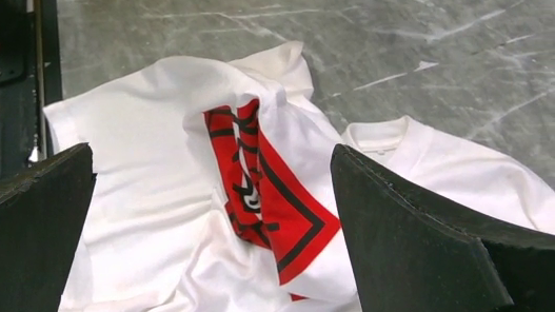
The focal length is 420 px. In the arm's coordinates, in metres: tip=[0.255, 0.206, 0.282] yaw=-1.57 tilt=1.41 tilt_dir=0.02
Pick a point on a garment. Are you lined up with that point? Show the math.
Garment: at (165, 169)
Where the gripper would land if lowered straight down: (259, 268)
Offset right in the image ≈ -0.097 m
Offset up in the image ≈ 0.104 m
Image right, in the arm's axes = (cos(yaw), sin(yaw)) = (cos(-1.57), sin(-1.57)) = (0.001, -1.000)
Image up, in the arm's axes = (-sin(yaw), cos(yaw)) = (1.000, 0.001)
Move = offset right × image right + offset up × image up = -0.097 × (0.001, -1.000) + 0.104 × (1.000, 0.001) = (0.104, 0.097) m
Goal = tip + move = (0.255, 0.206) + (0.104, 0.097) = (0.359, 0.303) m
Distance to move = √(0.104² + 0.097²) = 0.142 m
Lined up (within 0.02 m)? 0.142 ≥ 0.02, so no
